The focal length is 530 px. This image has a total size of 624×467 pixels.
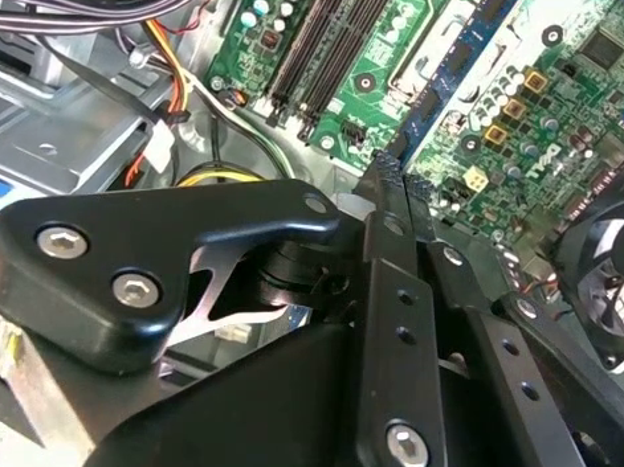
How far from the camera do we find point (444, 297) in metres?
0.11

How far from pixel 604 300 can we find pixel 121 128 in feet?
0.78

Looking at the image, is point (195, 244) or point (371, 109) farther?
point (371, 109)

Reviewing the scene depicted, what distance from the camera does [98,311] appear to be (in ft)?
0.23

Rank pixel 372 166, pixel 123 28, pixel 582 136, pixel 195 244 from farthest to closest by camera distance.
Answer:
pixel 582 136 > pixel 123 28 > pixel 372 166 > pixel 195 244

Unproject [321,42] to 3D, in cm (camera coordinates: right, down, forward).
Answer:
(0.5, -10.3, 28.3)

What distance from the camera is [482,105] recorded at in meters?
0.30

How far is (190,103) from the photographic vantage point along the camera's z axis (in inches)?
12.69

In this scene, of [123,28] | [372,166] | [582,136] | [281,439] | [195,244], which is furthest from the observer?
[582,136]

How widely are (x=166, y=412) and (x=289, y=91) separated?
25.5 centimetres

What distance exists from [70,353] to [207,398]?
0.02m

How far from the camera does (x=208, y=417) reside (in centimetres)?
6.4

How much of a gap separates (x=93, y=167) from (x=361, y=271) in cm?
14.1

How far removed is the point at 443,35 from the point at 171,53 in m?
0.14

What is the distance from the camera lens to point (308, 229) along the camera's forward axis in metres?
0.11

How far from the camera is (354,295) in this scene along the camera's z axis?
0.10 metres

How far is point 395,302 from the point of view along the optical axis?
0.09 metres

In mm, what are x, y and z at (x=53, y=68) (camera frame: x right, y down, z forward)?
(-150, -97, 315)

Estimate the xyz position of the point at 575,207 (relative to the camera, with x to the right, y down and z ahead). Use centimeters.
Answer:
(17.1, -1.7, 32.8)

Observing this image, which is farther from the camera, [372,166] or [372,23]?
[372,23]

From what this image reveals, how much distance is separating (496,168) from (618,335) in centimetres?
13.0

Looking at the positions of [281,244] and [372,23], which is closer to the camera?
[281,244]

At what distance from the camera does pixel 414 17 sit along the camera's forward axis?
27.6 cm
